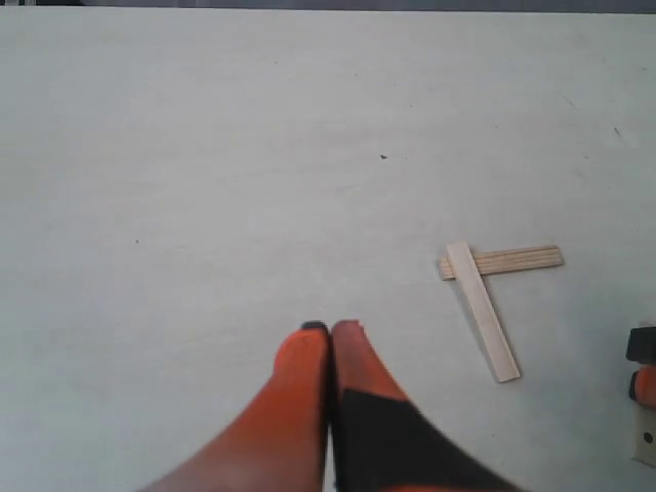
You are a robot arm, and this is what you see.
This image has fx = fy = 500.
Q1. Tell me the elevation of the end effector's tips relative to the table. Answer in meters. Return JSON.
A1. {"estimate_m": 0.242}

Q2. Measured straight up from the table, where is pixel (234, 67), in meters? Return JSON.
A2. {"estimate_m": 0.000}

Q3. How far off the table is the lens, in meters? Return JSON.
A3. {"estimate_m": 0.360}

